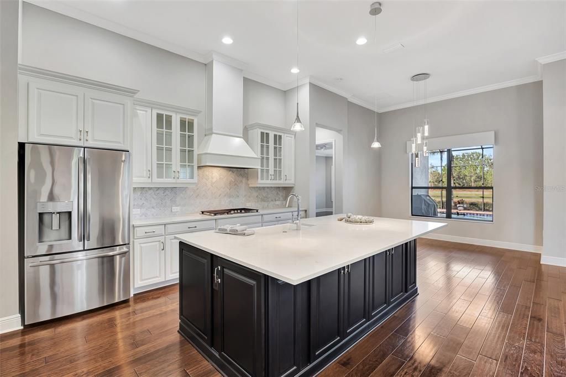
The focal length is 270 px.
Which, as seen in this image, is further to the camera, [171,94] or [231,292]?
[171,94]

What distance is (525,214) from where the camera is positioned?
5281 millimetres

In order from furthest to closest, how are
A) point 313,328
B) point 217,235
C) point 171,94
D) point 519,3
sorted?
1. point 171,94
2. point 519,3
3. point 217,235
4. point 313,328

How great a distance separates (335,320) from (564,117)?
5.09 metres

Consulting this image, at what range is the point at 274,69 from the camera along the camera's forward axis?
4.86 meters

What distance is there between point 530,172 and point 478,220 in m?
1.35

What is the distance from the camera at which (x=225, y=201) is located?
480 cm

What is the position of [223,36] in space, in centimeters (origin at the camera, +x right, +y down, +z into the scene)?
(-82, -211, 375)

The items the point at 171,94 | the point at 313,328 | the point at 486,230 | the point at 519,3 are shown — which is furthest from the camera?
the point at 486,230

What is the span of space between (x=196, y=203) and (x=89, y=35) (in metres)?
2.58

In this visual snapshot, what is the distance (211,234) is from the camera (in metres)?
2.59

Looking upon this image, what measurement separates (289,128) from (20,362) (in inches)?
191

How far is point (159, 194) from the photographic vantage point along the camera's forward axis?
13.1 ft

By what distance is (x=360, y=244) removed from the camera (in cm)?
222

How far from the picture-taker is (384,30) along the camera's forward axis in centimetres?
357

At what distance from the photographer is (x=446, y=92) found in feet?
19.7

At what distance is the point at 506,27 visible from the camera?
11.5 ft

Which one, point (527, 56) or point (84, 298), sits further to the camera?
point (527, 56)

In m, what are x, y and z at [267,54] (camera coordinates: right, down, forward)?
(-0.24, -2.11, 4.27)

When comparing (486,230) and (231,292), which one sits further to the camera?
(486,230)

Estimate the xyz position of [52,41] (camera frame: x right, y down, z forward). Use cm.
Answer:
(-265, -169, 311)

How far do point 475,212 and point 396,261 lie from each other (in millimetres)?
4446

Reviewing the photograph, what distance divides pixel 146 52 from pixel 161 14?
30.4 inches
